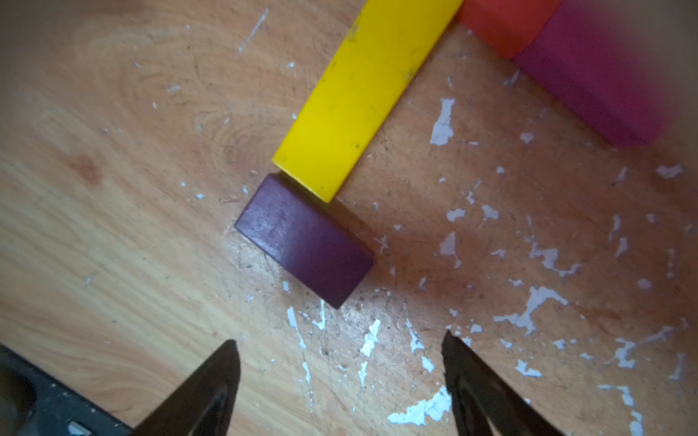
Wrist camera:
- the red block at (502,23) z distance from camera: 9.3 cm
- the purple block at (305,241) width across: 3.1 cm
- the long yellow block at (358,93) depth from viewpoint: 10.0 cm
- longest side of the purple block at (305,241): 5.9 cm
